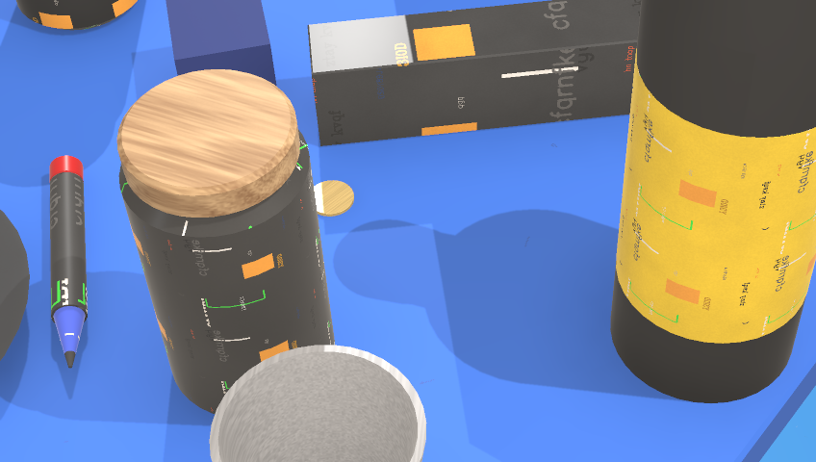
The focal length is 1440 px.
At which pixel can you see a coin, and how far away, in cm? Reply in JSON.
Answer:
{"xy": [333, 197], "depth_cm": 66.2}

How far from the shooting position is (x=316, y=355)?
50.9 centimetres

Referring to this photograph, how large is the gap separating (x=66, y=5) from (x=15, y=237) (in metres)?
0.153

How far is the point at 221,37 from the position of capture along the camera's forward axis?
67.6 cm

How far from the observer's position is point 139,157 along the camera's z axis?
0.495 m

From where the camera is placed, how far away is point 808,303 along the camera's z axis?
611mm

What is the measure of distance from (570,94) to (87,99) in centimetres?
24.0

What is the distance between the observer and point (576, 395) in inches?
23.04

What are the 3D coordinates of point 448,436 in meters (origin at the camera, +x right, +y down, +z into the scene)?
(0.016, 0.082, 0.575)

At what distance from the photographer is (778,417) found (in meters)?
0.583

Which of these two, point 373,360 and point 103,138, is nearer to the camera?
point 373,360

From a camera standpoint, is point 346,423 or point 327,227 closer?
point 346,423

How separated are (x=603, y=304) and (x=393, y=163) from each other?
5.02 inches

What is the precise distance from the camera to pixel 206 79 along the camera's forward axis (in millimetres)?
520

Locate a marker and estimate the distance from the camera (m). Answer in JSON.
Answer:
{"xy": [67, 252], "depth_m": 0.629}

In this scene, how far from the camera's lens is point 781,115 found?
1.512 feet

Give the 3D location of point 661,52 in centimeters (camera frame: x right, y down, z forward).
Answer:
(8.2, -5.8, 46.7)

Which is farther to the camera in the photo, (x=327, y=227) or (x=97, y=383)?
(x=327, y=227)

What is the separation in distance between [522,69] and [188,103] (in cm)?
20.3
